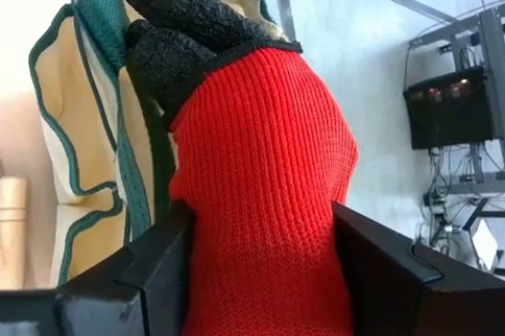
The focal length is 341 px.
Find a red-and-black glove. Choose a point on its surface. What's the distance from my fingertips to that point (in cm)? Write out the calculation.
Where the fingertips would meet: at (265, 219), depth ≈ 10.9 cm
Red-and-black glove: at (255, 174), depth ≈ 8.9 cm
Ahead = object depth - fingertip depth = 8.9 - 10.9 = -2.0 cm
Right of the fingertips ≈ -0.5 cm
Down from the fingertips ≈ -1.5 cm
Total distance = sqrt(ahead^2 + right^2 + down^2) = sqrt((-2.0)^2 + (-0.5)^2 + (-1.5)^2) = 2.5 cm
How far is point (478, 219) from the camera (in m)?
3.05
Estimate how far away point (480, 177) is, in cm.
283.8
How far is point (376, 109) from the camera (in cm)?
237.3
